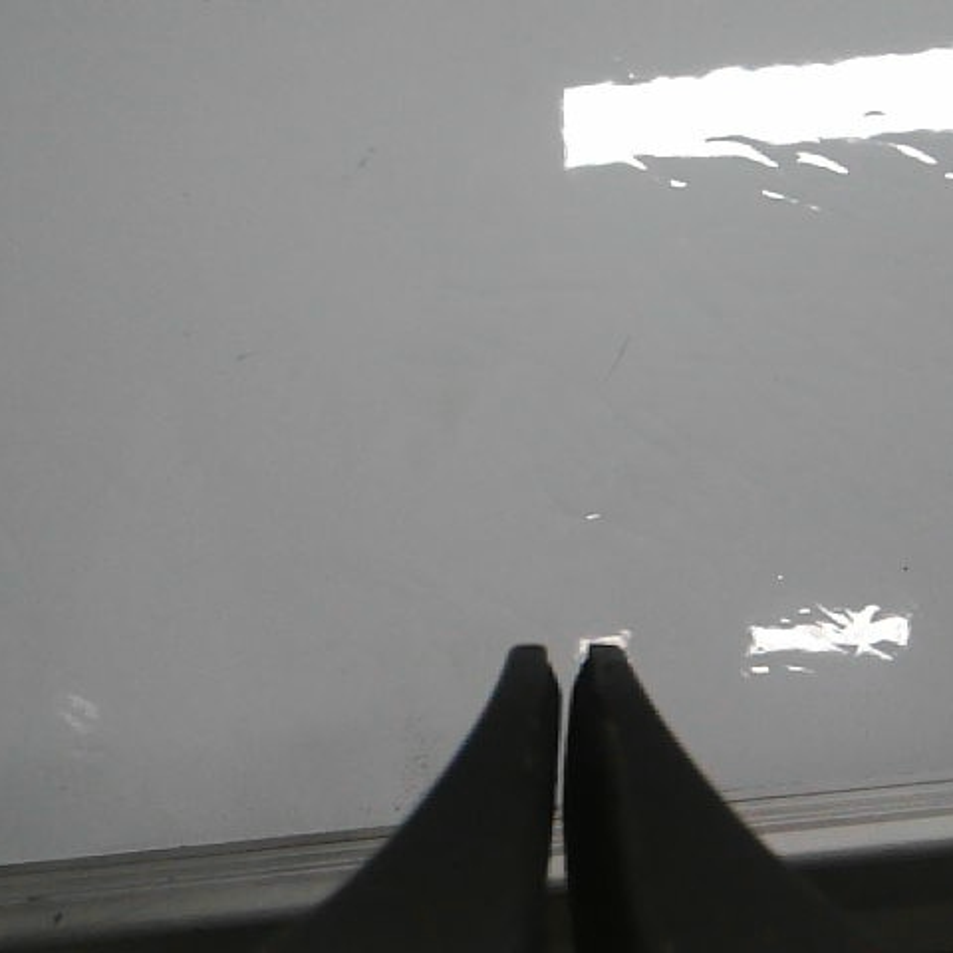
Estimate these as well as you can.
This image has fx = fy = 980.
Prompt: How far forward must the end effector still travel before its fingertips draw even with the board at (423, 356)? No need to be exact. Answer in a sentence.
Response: Only counting the approach direction, the board at (423, 356) is forward of the fingertip plane by 18 cm.

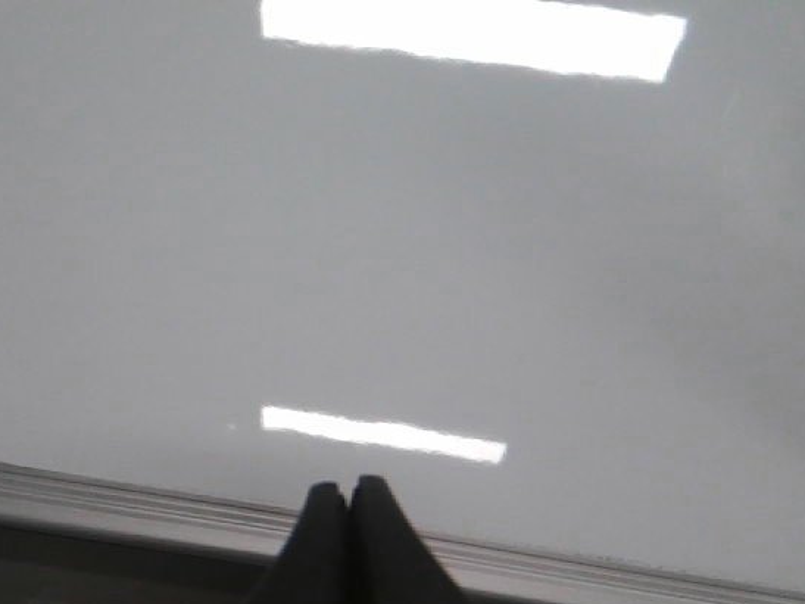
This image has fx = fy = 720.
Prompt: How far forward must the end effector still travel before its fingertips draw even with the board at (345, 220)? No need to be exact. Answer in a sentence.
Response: Only counting the approach direction, the board at (345, 220) is forward of the fingertip plane by 18 cm.

